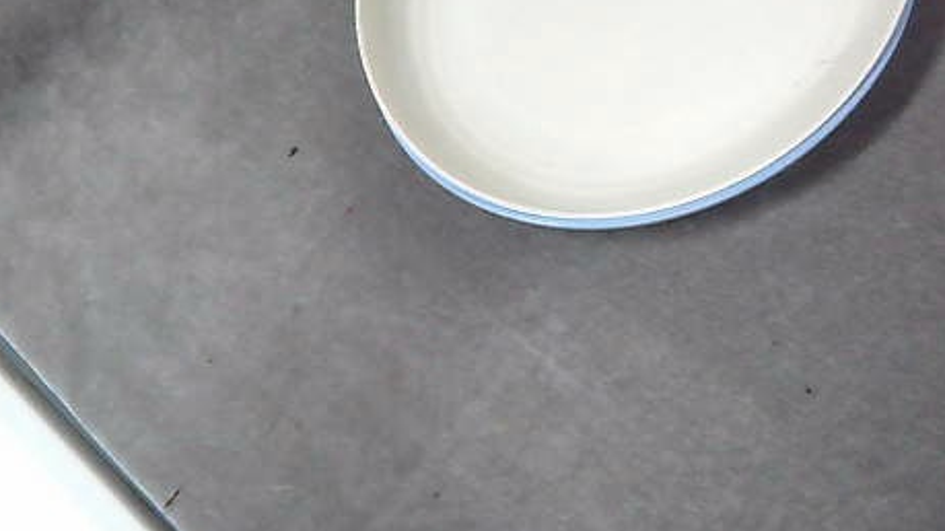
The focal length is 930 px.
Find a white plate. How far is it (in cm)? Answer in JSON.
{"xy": [608, 42], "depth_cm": 35.8}
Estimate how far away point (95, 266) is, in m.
0.43
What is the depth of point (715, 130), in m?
0.33
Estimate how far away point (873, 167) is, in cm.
31.6
